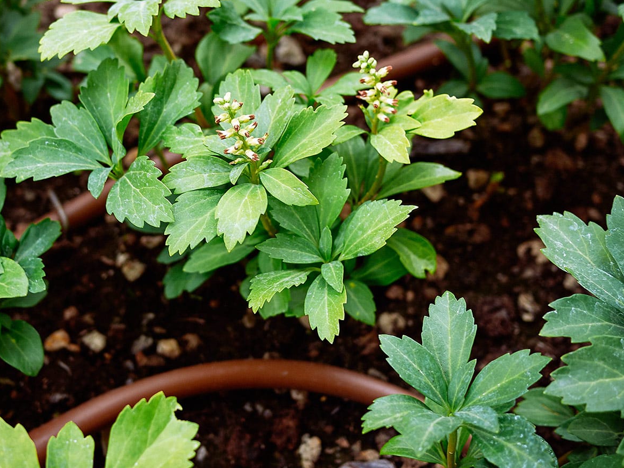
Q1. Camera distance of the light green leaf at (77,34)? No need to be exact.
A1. I'd estimate 0.57 m.

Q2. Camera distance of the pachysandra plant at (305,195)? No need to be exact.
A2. I'd estimate 0.52 m.

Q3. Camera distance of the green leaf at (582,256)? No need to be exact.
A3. I'd estimate 0.53 m.

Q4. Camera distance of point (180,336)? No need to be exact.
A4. I'd estimate 0.68 m.

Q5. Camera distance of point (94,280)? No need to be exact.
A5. I'd estimate 0.71 m.

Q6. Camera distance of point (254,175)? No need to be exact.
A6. I'd estimate 0.54 m.

